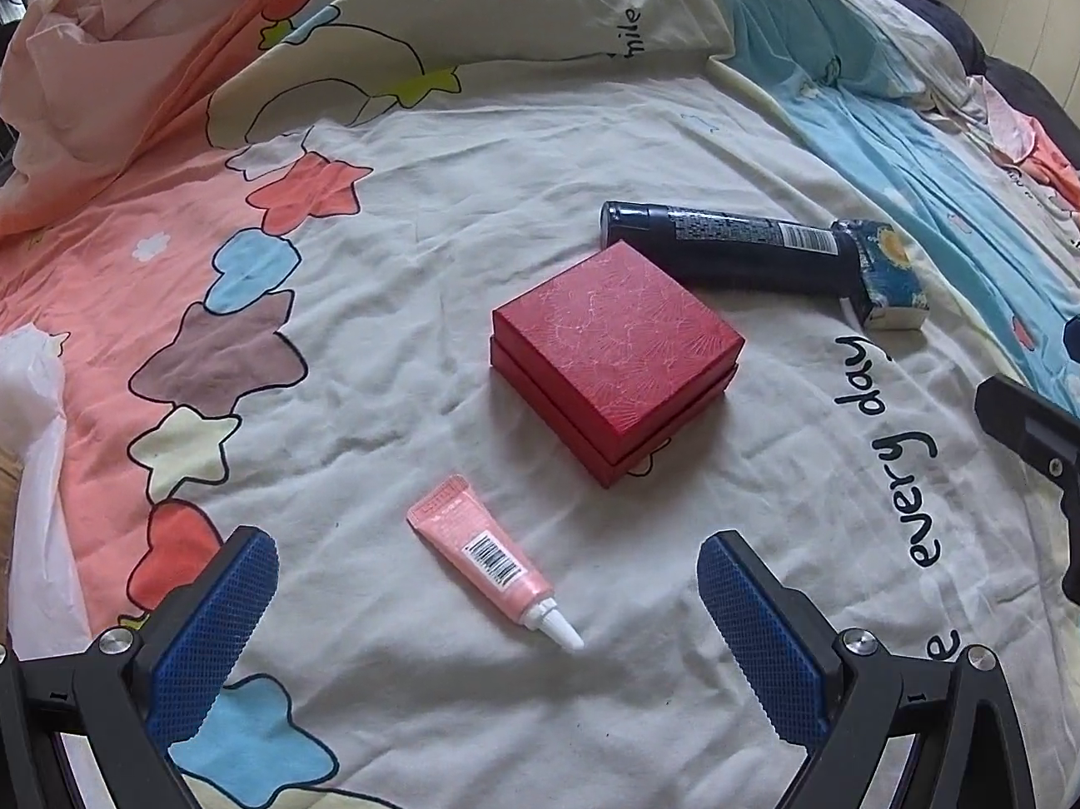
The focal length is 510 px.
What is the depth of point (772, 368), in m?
0.197
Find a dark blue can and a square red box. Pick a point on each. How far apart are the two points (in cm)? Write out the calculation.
Dark blue can: pixel (732, 242), depth ≈ 20.6 cm
Square red box: pixel (615, 359), depth ≈ 16.5 cm
Gap in the image plane ≈ 8.8 cm
Depth gap = 20.6 - 16.5 = 4.1 cm
Straight-line distance = sqrt(gap in the image plane^2 + depth gap^2) = sqrt(8.8^2 + 4.1^2) = 9.7 cm
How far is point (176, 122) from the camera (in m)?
0.326
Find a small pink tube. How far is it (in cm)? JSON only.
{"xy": [490, 563], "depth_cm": 15.2}
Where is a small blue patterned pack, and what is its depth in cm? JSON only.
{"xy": [890, 284], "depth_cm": 20.0}
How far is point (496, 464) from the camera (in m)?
0.183
